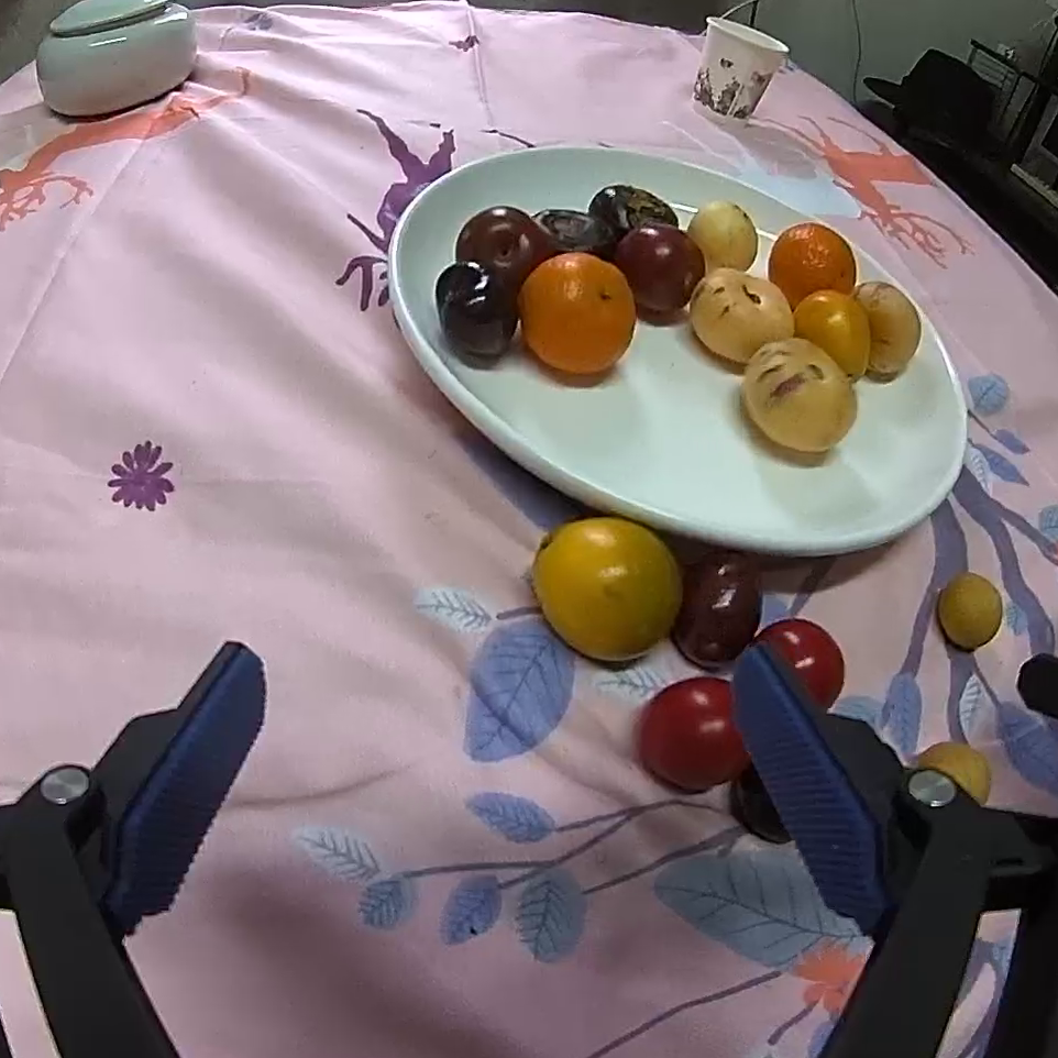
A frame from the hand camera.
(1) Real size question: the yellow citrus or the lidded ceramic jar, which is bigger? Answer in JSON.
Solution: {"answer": "lidded ceramic jar"}
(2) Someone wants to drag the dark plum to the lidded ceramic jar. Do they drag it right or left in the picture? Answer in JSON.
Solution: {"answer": "left"}
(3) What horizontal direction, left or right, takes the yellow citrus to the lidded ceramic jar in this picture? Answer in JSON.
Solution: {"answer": "left"}
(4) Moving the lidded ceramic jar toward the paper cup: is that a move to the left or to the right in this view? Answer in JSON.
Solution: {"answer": "right"}
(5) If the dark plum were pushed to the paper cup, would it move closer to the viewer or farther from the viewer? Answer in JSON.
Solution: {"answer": "farther"}
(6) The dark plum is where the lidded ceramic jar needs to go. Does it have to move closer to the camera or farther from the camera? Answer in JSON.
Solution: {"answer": "closer"}
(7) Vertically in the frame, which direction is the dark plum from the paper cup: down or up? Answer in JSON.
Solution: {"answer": "down"}
